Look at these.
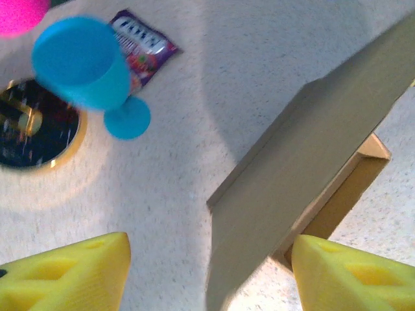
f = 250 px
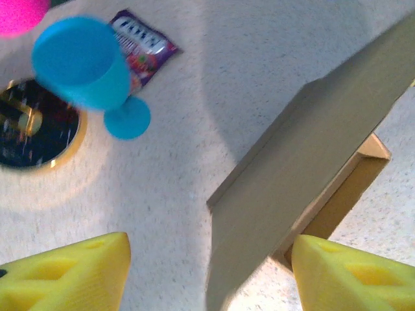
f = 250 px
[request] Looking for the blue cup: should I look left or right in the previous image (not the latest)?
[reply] left
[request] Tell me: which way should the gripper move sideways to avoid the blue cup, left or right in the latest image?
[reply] right
